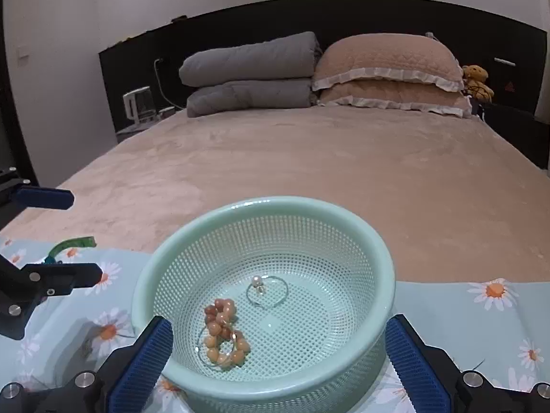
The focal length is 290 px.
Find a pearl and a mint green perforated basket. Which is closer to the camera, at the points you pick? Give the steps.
Pearl: at (266, 290), depth ≈ 30.4 cm
Mint green perforated basket: at (275, 395), depth ≈ 14.3 cm
Comparison: 14.3 < 30.4
Answer: mint green perforated basket
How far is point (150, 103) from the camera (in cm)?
156.5
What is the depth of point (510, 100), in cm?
107.5
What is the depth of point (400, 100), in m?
1.046
